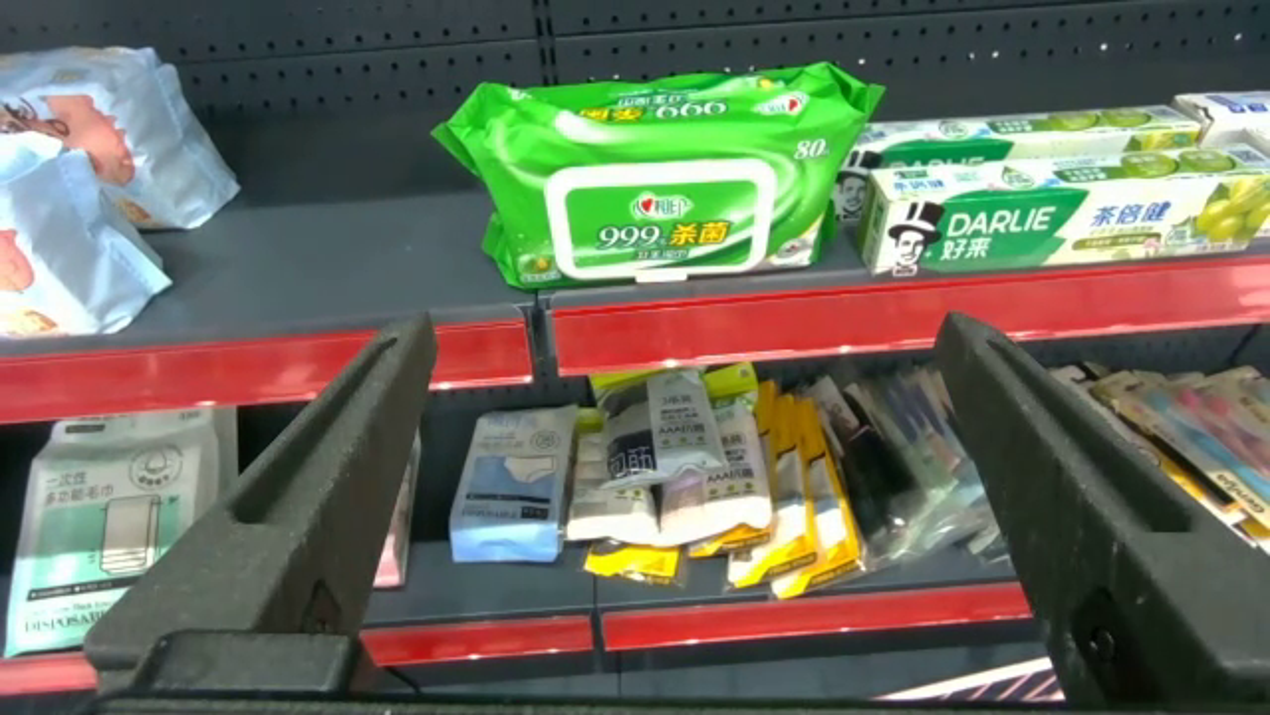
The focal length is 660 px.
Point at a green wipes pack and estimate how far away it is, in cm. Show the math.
Position in the image: (659, 179)
Edges: (656, 80), (668, 278)
Size in the image = √((668 - 656)² + (278 - 80)²) = 198 px
Real size ≈ 10.5 cm
Depth = focal length · real size / size in the image = 660 · 10.5 / 198 = 35.0 cm
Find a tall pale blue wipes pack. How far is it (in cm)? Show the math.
Position in the image: (508, 499)
Edges: (503, 560), (519, 412)
Size in the image = √((519 - 503)² + (560 - 412)²) = 149 px
Real size ≈ 17.3 cm
Depth = focal length · real size / size in the image = 660 · 17.3 / 149 = 76.6 cm
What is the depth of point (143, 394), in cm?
40.3
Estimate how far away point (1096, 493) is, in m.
0.086
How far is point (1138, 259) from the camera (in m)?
0.376
